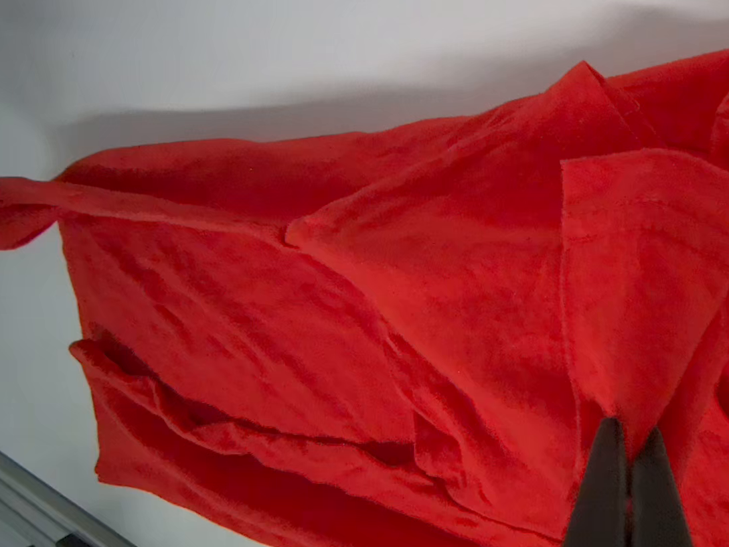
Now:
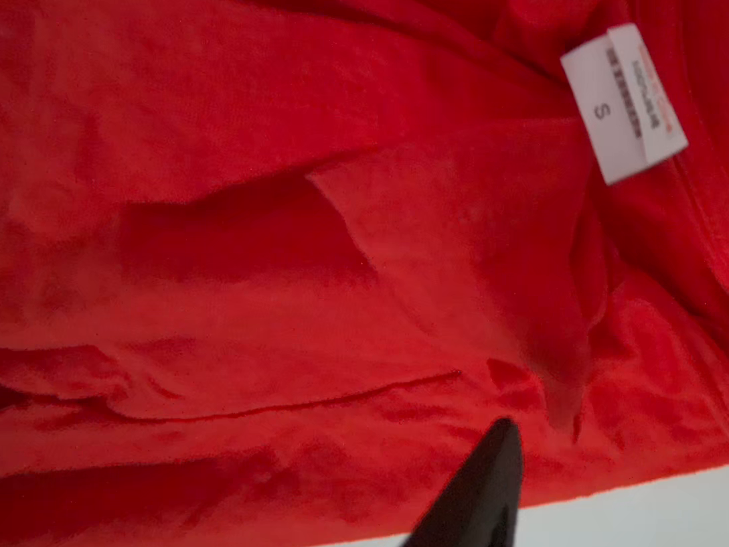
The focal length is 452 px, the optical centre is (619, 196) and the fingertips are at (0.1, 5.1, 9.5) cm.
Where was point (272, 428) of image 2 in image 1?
[526, 543]
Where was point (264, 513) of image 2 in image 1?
out of view
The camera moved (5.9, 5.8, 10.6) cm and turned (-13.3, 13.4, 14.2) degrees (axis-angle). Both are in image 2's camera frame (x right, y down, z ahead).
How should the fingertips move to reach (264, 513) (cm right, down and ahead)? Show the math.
Match in image 1: out of view, so can't triangulate
Estimated depth ≈ 16.3 cm
Right of the camera ≈ -12.8 cm
Down from the camera ≈ 10.7 cm
From the fingertips = (right, down, depth) - fingertips = (-12.8, 10.7, 16.3) - (0.1, 5.1, 9.5) = (-12.9, 5.6, 6.8) cm
Would closing now pinch that exact spot? no
